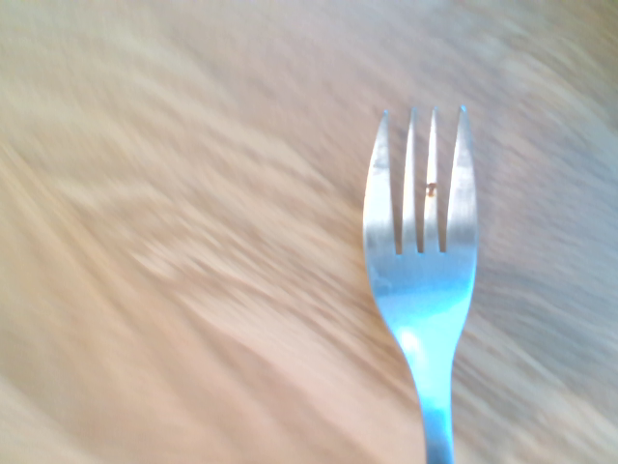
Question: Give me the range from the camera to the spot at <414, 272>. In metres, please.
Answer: around 0.156 metres

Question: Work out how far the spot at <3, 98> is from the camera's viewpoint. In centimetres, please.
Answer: around 16.8 centimetres

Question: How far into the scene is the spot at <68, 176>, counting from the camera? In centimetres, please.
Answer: around 16.7 centimetres

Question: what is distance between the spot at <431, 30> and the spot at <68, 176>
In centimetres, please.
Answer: around 11.0 centimetres

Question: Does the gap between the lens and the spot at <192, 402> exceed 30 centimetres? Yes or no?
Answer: no

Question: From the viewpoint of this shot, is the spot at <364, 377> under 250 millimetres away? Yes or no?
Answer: yes

